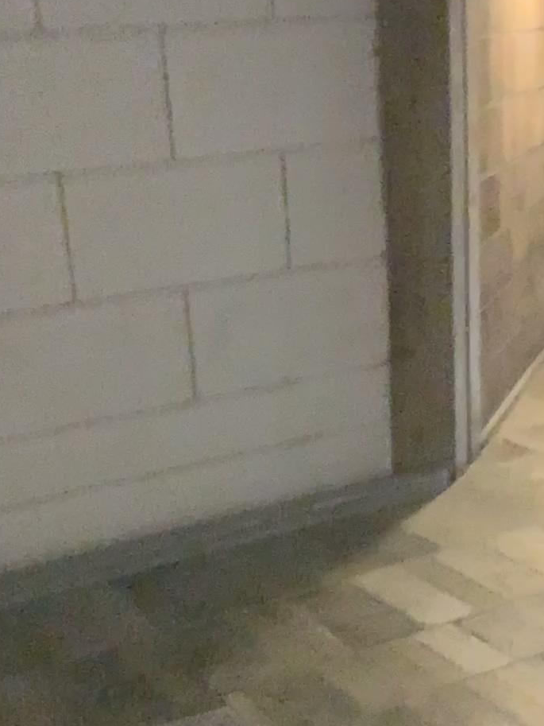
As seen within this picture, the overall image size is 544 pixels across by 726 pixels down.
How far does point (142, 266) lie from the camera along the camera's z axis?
164 inches

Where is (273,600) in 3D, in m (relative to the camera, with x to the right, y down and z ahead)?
(0.00, 0.72, 3.77)

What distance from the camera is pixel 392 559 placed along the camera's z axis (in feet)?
13.2

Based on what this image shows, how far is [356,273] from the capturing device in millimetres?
4569

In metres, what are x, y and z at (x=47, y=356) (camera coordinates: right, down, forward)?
(-0.72, -0.02, 4.07)

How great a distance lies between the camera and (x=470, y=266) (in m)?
4.83

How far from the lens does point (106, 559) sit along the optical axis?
164 inches

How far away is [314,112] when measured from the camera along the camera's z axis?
4.38 meters

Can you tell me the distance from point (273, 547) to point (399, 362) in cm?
93

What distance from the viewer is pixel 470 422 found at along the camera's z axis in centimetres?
491

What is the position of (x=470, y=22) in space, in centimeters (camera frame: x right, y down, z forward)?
(70, -119, 459)

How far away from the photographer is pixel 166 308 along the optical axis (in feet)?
13.9

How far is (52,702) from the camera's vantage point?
3.23 metres

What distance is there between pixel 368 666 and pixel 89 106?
1.92 m
